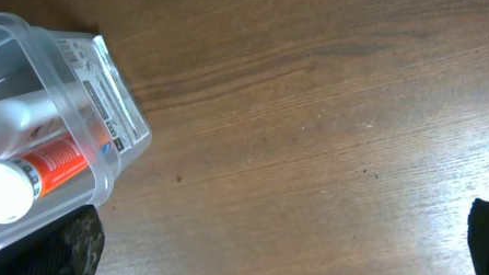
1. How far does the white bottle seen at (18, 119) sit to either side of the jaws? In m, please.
Left: 0.159 meters
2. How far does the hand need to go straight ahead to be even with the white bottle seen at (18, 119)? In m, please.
Approx. 0.120 meters
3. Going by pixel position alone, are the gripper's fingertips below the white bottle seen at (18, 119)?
Yes
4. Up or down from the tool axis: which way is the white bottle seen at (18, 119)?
Down
